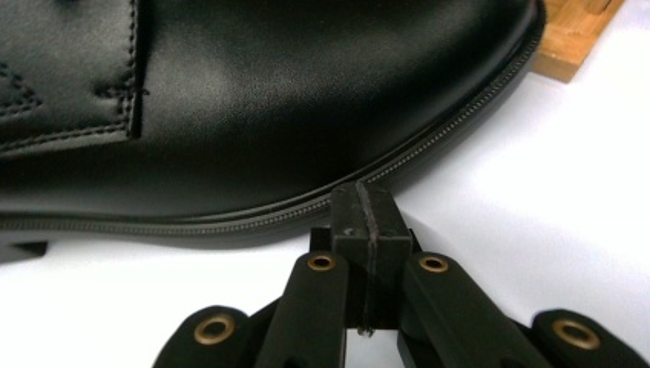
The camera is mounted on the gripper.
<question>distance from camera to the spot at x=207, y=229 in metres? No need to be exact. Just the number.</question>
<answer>0.12</answer>
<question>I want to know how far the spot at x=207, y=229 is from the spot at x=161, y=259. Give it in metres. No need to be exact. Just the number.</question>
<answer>0.03</answer>
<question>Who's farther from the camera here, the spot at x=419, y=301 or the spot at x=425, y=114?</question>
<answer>spot at x=425, y=114</answer>
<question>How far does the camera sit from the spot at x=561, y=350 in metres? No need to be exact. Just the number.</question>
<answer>0.05</answer>
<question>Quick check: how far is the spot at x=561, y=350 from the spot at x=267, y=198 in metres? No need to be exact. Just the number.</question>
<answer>0.09</answer>
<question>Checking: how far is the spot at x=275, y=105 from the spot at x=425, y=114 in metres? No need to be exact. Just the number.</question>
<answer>0.05</answer>
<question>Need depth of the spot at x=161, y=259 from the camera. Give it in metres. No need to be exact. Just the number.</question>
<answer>0.13</answer>
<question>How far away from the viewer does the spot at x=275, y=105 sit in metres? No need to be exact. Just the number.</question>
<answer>0.11</answer>
